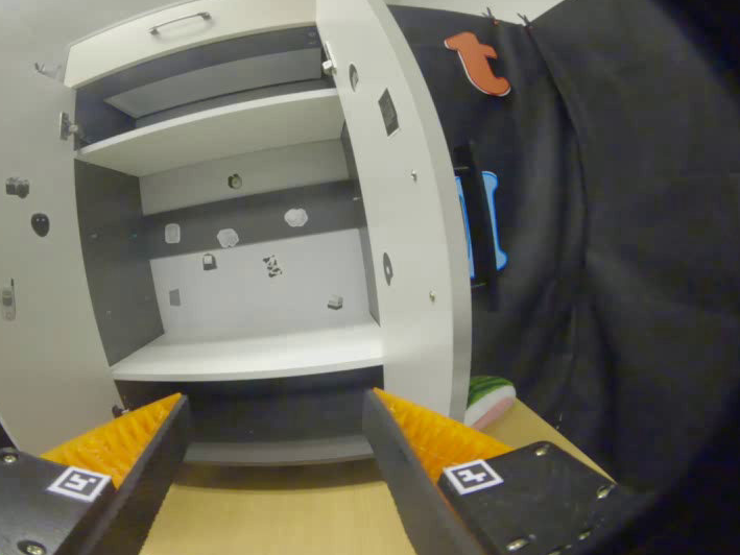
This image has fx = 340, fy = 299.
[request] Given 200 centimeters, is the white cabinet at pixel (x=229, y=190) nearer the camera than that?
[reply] yes
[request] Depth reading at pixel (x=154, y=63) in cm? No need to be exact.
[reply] roughly 37 centimeters
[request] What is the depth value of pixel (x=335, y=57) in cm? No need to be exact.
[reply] roughly 37 centimeters
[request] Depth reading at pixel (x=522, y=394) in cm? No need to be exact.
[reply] roughly 104 centimeters
